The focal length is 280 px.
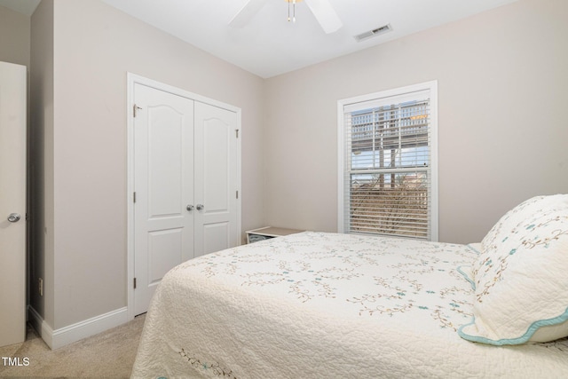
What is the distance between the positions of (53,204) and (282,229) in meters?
2.33

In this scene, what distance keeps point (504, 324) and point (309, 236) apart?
5.34 feet

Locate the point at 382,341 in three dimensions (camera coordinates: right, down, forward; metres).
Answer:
(0.29, 0.45, 0.81)

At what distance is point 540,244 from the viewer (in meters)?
0.81

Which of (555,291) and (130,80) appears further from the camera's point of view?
(130,80)

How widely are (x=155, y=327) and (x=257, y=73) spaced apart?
10.5ft

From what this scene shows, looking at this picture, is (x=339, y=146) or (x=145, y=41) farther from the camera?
(x=339, y=146)

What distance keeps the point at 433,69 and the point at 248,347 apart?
2830 millimetres

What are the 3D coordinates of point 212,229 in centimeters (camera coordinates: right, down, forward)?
(-80, 45, 311)

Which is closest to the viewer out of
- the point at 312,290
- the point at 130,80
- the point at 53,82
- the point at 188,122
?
the point at 312,290

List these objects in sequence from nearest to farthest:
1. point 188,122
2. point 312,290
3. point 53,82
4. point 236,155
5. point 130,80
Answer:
point 312,290 < point 53,82 < point 130,80 < point 188,122 < point 236,155

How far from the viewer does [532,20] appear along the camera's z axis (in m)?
2.21

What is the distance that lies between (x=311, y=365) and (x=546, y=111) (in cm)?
261

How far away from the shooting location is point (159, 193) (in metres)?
2.60

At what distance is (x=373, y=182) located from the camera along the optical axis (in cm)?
306

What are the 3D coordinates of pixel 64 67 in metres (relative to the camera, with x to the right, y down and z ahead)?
(-1.60, -0.89, 2.02)

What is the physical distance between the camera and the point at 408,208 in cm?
283

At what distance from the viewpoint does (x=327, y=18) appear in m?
1.93

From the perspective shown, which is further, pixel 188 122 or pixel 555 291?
pixel 188 122

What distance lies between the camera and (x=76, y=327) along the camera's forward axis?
2062mm

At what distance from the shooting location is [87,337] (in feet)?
6.93

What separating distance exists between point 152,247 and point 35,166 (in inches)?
44.4

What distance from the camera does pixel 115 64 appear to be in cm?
230
